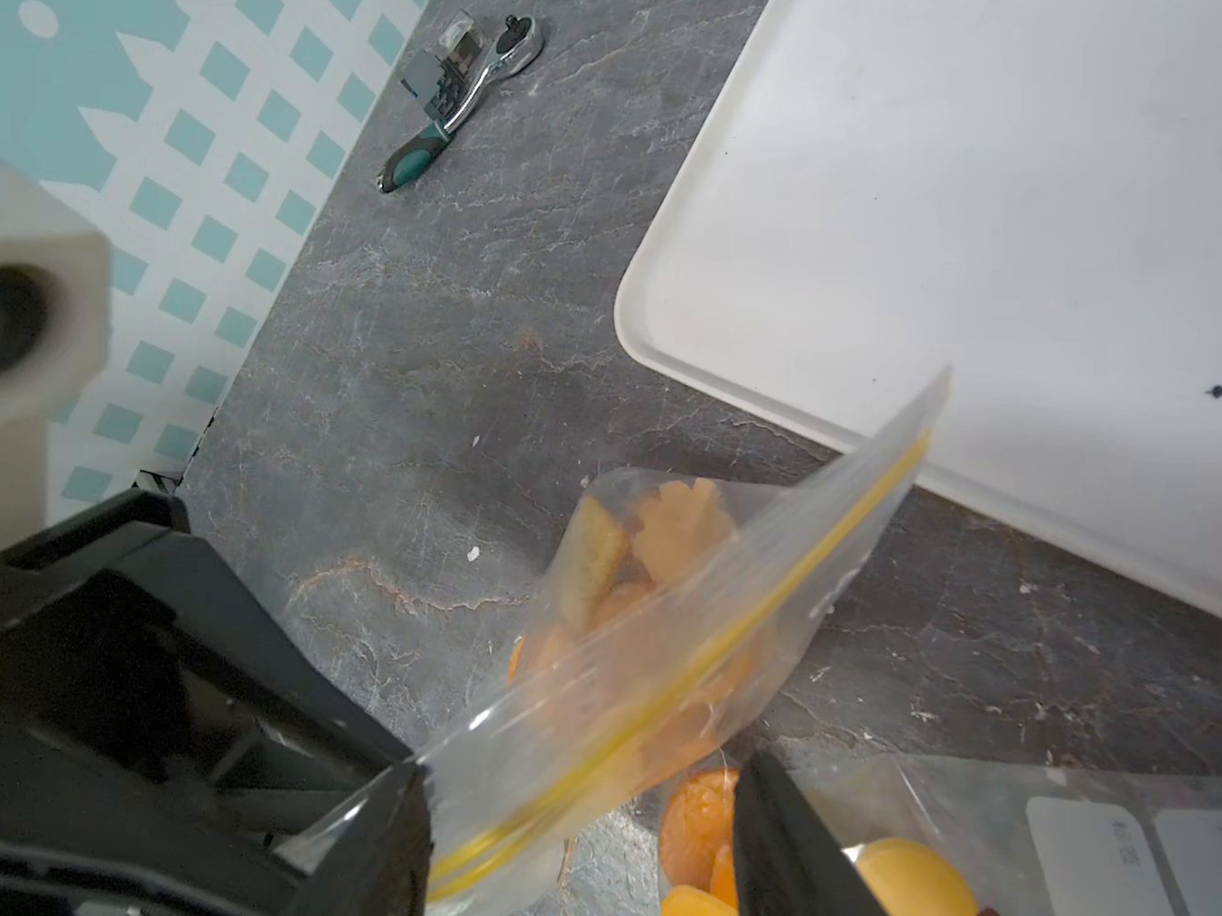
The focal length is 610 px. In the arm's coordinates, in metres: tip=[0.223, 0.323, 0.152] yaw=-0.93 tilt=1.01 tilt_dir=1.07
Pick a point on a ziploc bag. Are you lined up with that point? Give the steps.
Ziploc bag: at (1187, 901)
Going straight down, the gripper lands at: (808, 780)
Offset right in the picture: about 0.085 m
Offset up in the picture: about -0.021 m
Picture right, in the arm's axes = (cos(yaw), sin(yaw)) = (cos(-0.93), sin(-0.93)) = (0.598, -0.802)
Picture up, in the arm's axes = (-sin(yaw), cos(yaw)) = (0.802, 0.598)
Move = offset right * picture right + offset up * picture up = 0.085 * (0.598, -0.802) + (-0.021) * (0.802, 0.598) = (0.034, -0.081) m
Target = tip + move = (0.223, 0.323) + (0.034, -0.081) = (0.257, 0.242) m
Length of the move = sqrt(0.034^2 + (-0.081)^2) = 0.088 m
Lined up (within 0.02 m)? 0.088 >= 0.02, so no
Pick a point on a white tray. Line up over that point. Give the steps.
White tray: at (1078, 167)
Going straight down, the gripper lands at: (808, 780)
Offset right in the picture: about 0.117 m
Offset up in the picture: about 0.181 m
Picture right, in the arm's axes = (cos(yaw), sin(yaw)) = (cos(-0.93), sin(-0.93)) = (0.598, -0.802)
Picture up, in the arm's axes = (-sin(yaw), cos(yaw)) = (0.802, 0.598)
Move = offset right * picture right + offset up * picture up = 0.117 * (0.598, -0.802) + 0.181 * (0.802, 0.598) = (0.215, 0.014) m
Target = tip + move = (0.223, 0.323) + (0.215, 0.014) = (0.438, 0.337) m
Length of the move = sqrt(0.215^2 + 0.014^2) = 0.215 m
Lined up to begin with (within 0.02 m)? 0.215 >= 0.02, so no
